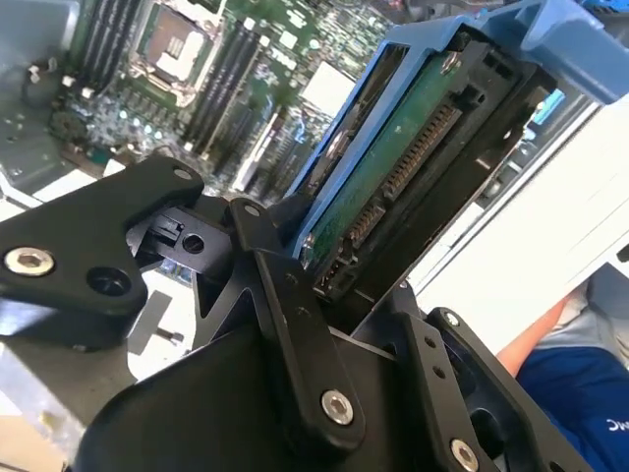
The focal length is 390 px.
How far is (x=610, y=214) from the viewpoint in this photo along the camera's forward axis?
50.1 cm

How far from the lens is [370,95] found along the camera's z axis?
143 millimetres

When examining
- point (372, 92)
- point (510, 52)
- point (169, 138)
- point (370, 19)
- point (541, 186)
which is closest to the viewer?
point (510, 52)

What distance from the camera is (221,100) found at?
419mm

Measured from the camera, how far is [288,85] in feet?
1.348

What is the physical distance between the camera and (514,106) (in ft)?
0.286

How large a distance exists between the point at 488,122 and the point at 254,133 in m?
0.374

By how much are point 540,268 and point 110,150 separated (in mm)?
583

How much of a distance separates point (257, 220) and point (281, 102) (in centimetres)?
34.3

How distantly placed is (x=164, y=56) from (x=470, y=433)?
43.8 cm

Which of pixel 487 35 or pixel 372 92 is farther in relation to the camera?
pixel 372 92

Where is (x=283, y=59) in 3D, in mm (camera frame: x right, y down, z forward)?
(-33, -186, 399)

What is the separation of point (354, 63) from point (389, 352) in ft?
1.206

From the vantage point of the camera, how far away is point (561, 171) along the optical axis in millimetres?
474

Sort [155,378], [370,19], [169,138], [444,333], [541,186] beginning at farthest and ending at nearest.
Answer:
[541,186] → [169,138] → [370,19] → [444,333] → [155,378]

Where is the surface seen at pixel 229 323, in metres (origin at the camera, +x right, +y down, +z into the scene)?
(-0.020, 0.019, 0.089)

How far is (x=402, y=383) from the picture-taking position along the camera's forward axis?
0.276 ft

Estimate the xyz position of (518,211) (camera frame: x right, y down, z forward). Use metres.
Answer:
(0.265, -0.036, 0.503)

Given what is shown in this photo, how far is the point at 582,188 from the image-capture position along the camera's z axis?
0.483m

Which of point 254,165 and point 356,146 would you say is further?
point 254,165

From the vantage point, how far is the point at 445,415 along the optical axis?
0.241ft

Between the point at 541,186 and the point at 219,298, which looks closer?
the point at 219,298

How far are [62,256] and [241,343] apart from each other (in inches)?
1.35
